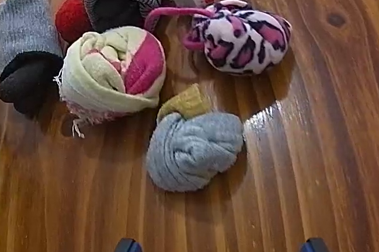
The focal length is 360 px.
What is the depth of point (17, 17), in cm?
23.1
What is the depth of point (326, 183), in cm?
19.1
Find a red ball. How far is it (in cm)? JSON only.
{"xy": [72, 17], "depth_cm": 23.8}
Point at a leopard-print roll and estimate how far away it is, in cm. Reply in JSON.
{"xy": [244, 37], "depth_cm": 19.0}
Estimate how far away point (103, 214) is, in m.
0.20
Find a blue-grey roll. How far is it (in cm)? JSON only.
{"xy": [195, 151], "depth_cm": 17.7}
